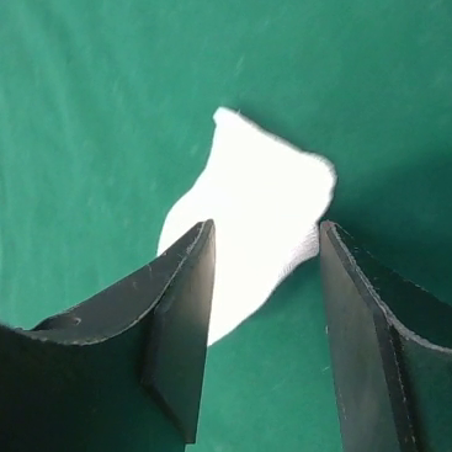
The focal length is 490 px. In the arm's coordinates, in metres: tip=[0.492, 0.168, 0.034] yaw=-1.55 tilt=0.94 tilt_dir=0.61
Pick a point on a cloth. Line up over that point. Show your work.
Cloth: pixel (265, 191)
Going straight down, the gripper lands at: (288, 226)
Error right in the picture ≈ -0.009 m
Error up in the picture ≈ 0.011 m
Picture right, in the arm's axes = (cos(yaw), sin(yaw)) = (cos(-1.55), sin(-1.55)) = (0.021, -1.000)
Picture up, in the arm's axes = (-sin(yaw), cos(yaw)) = (1.000, 0.021)
Move = error right × picture right + error up × picture up = -0.009 × (0.021, -1.000) + 0.011 × (1.000, 0.021) = (0.011, 0.009) m
Goal = tip + move = (0.492, 0.168) + (0.011, 0.009) = (0.503, 0.177) m
Length of the move = √(0.011² + 0.009²) = 0.014 m
Lined up before the move (within 0.02 m)? 0.014 < 0.02, so yes
